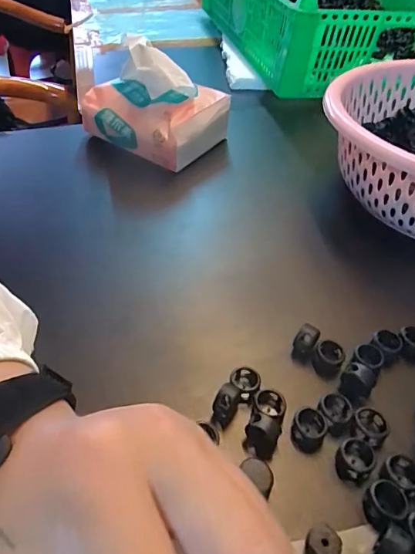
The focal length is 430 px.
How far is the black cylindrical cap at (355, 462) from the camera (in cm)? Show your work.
Edge pixels: (355, 438), (355, 485)
Actual size ≈ 2.4 cm
Size in pixels = 485 − 438 = 47 px
Depth = focal length × actual size ÷ size in pixels = 430 × 2.4 ÷ 47 = 22.0 cm
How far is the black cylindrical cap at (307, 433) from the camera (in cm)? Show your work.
Edge pixels: (309, 407), (309, 454)
Actual size ≈ 2.5 cm
Size in pixels = 454 − 407 = 47 px
Depth = focal length × actual size ÷ size in pixels = 430 × 2.5 ÷ 47 = 22.9 cm
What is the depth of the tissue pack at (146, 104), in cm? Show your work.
Edge pixels: (96, 84), (201, 156)
Actual size ≈ 13.6 cm
Size in pixels = √((201 − 96)² + (156 − 84)²) = 127 px
Depth = focal length × actual size ÷ size in pixels = 430 × 13.6 ÷ 127 = 46.0 cm
